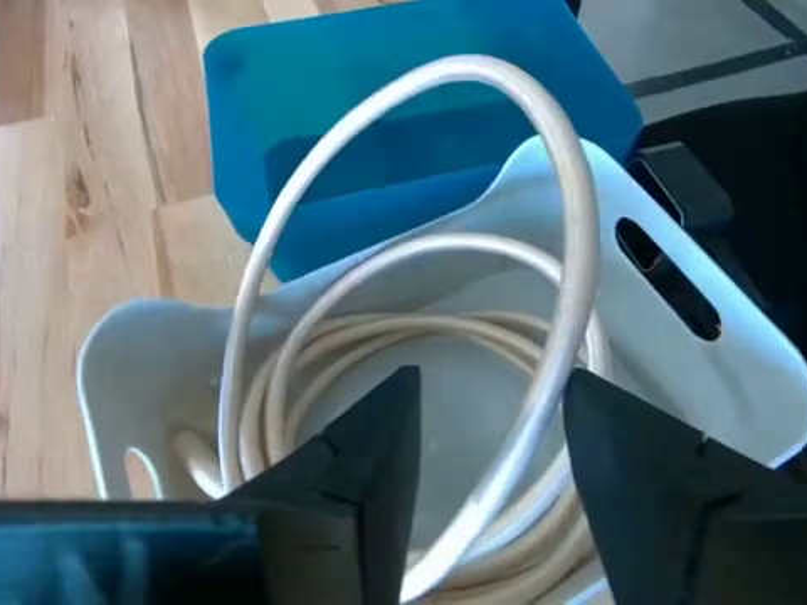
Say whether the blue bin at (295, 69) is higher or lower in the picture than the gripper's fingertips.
higher

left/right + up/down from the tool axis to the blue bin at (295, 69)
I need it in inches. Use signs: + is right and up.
[-3.7, 3.0]

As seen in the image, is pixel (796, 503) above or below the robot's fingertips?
below

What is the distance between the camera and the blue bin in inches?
11.9

